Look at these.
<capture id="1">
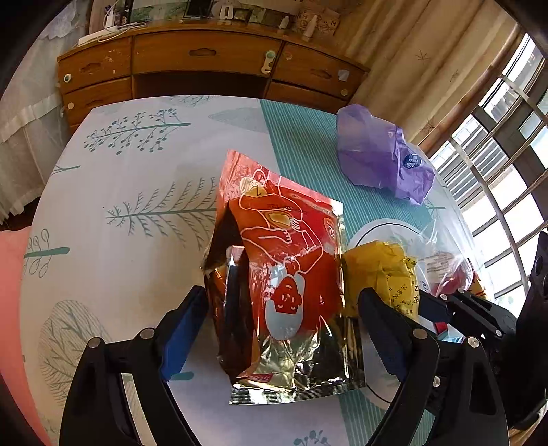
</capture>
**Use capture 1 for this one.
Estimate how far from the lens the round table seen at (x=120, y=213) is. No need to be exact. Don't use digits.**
One hundred twenty-three millimetres.

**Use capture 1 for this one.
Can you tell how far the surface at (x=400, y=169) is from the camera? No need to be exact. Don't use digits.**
One hundred eighty-six millimetres.

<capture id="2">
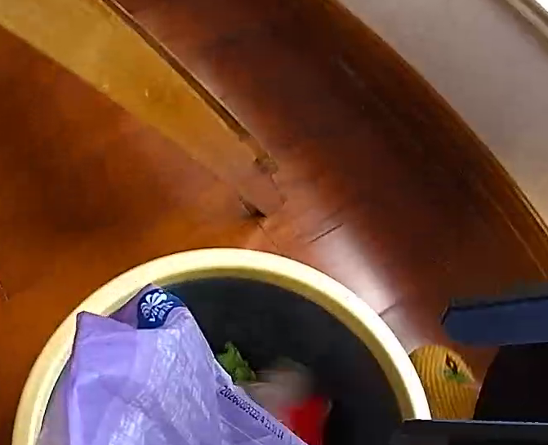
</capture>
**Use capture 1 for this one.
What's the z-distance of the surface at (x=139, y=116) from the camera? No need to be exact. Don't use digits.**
One hundred seventy-six millimetres.

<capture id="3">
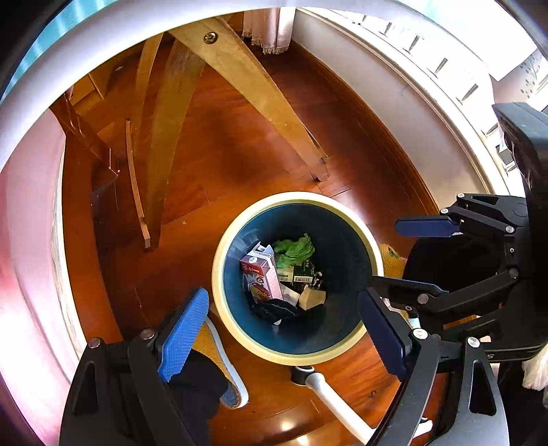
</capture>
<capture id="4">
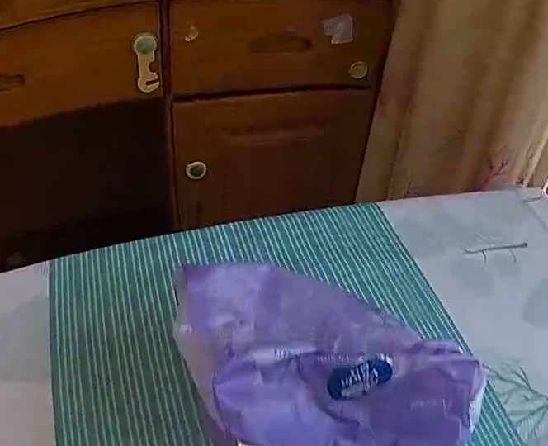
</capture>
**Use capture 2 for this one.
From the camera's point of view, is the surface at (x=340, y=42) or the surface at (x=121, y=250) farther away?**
The surface at (x=340, y=42).

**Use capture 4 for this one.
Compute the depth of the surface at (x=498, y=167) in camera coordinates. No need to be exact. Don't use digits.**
Five hundred eighty-two millimetres.

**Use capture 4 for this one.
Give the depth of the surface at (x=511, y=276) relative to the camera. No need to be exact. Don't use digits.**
Three hundred twenty-six millimetres.

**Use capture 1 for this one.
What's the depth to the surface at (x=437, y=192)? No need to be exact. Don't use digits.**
Three hundred thirteen millimetres.

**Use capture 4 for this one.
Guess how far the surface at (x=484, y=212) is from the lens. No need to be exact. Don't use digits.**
Three hundred eighty-four millimetres.

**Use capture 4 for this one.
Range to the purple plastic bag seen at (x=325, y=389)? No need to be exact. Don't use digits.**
One hundred seventy-nine millimetres.

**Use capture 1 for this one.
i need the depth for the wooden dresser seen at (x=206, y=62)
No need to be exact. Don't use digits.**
Four hundred seventy-eight millimetres.

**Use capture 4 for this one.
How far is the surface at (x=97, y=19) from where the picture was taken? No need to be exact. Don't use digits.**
Six hundred thirty-five millimetres.

